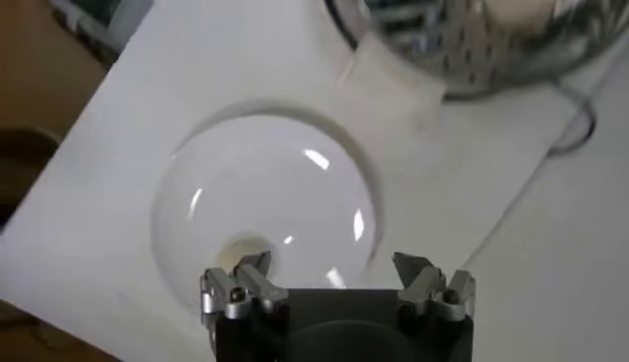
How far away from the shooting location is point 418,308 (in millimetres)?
147

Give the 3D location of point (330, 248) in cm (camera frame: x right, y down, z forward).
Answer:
(1.9, 9.7, 47.7)

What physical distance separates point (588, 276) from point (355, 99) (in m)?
0.499

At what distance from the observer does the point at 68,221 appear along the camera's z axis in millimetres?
439

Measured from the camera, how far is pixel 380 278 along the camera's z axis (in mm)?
504

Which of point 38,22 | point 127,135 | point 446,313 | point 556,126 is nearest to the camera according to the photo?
point 446,313

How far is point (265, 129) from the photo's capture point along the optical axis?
43.1 centimetres

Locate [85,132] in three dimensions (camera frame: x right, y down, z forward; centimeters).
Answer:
(-31.2, -6.7, 42.7)

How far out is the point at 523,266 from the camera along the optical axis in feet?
1.729

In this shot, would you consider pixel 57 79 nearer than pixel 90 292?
No

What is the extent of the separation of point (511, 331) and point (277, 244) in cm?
42.5

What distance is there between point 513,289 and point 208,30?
0.615m

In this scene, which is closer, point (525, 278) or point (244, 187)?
point (244, 187)

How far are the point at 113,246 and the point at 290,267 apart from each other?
0.251 meters

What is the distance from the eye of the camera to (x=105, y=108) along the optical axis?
1.403 ft

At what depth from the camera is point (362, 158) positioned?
475 millimetres

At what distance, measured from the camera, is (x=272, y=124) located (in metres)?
0.428

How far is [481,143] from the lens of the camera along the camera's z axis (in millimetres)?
492

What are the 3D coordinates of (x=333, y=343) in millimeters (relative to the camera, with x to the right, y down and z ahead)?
(6, 64, 127)

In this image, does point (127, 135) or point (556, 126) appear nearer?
point (127, 135)

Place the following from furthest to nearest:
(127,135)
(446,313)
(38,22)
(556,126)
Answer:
(38,22) → (556,126) → (127,135) → (446,313)

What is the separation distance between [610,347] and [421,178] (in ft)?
1.551

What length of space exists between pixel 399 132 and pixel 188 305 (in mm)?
389
